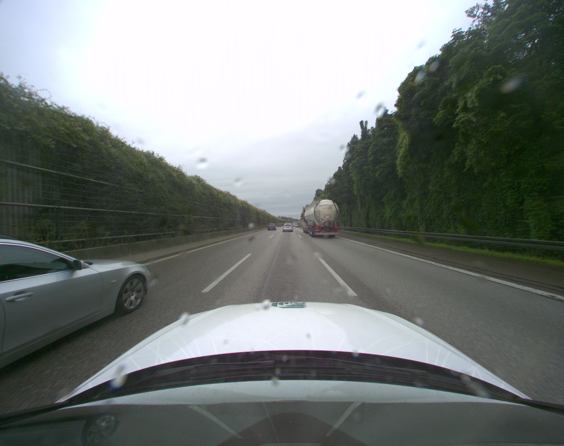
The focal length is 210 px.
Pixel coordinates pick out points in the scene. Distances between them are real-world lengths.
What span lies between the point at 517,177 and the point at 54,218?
1772cm

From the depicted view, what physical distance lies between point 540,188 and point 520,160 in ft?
4.69

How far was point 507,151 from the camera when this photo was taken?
9.40 m

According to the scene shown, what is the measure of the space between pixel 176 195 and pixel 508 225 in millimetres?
17872

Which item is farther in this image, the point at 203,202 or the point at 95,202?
the point at 203,202

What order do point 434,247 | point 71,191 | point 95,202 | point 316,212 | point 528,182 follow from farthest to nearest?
1. point 316,212
2. point 434,247
3. point 528,182
4. point 95,202
5. point 71,191

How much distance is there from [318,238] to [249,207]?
57.9 feet

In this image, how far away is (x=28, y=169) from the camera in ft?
19.0

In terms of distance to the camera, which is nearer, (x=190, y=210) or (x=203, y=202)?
(x=190, y=210)

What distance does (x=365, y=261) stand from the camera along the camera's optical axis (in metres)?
8.15

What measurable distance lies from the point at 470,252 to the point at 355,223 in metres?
25.6

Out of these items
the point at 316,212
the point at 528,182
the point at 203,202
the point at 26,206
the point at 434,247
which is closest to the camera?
the point at 26,206

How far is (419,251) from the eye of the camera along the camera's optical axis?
10.6 metres

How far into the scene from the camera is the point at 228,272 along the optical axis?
6.61 metres

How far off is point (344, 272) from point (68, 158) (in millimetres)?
9339

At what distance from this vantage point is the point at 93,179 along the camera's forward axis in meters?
7.55

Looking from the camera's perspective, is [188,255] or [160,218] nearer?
[188,255]

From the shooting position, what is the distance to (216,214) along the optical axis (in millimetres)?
19892

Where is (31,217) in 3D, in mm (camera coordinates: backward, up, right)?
(-5781, 111, -6966)

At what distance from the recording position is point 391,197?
69.6 feet

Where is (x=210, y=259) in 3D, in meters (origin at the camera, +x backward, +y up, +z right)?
(-9.04, -1.58, -3.23)

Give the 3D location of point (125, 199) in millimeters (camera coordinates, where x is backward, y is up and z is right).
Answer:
(-8783, 928, -6677)

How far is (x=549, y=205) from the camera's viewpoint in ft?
29.6
